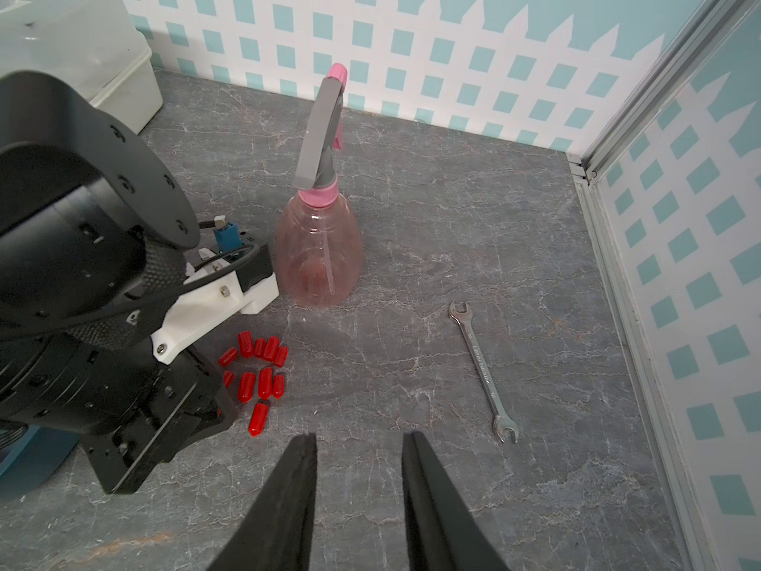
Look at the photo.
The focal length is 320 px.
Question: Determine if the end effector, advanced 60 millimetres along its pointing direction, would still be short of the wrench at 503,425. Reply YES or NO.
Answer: YES

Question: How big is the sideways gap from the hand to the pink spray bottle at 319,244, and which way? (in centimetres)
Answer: 3.6 to the left

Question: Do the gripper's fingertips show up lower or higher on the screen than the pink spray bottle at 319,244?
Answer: lower

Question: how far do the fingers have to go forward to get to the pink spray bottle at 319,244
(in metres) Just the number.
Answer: 0.194

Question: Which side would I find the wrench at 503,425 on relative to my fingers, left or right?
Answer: right

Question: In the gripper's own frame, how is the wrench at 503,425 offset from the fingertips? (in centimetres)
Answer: 13.3 to the right, 15.9 down, 14.6 forward

